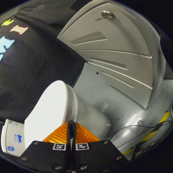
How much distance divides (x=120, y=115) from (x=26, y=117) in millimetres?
1219

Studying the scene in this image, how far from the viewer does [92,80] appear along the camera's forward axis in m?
0.756

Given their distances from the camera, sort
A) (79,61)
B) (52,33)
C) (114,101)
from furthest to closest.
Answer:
(79,61) → (52,33) → (114,101)

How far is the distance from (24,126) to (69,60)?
1023 millimetres

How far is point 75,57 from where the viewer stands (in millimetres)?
1077

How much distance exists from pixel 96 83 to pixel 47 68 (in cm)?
63.7

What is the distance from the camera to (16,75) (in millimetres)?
649

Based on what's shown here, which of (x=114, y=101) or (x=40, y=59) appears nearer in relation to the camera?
(x=114, y=101)

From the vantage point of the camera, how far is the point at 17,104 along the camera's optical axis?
0.729 meters

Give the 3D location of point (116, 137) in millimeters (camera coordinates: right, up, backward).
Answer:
(194, -326, -338)

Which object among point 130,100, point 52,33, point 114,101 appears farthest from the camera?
point 52,33

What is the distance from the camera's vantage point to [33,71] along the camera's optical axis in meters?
0.775

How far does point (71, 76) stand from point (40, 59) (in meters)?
0.512

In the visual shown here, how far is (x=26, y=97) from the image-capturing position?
31.29 inches

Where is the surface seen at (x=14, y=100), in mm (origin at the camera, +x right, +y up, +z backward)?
(-923, -206, -695)

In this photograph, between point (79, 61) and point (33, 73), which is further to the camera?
point (79, 61)

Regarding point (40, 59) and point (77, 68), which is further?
point (77, 68)

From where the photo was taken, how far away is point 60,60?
0.943 meters

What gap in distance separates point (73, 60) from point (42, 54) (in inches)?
17.69

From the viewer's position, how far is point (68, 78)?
1088 mm

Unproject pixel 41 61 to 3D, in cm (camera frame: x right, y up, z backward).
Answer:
(-52.5, 35.9, -80.3)

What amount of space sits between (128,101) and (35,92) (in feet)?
3.307

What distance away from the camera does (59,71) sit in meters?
0.979
